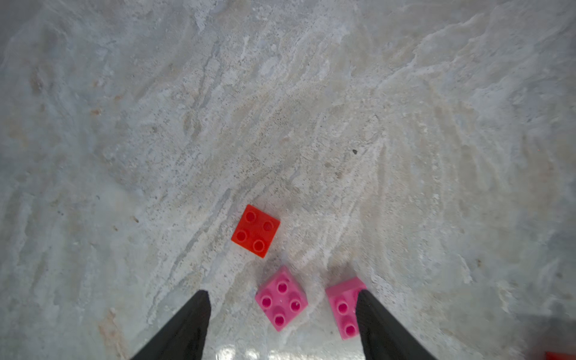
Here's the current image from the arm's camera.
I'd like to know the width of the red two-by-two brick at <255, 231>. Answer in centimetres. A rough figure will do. roughly 3 cm
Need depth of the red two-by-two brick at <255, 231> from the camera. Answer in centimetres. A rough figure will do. roughly 17 cm
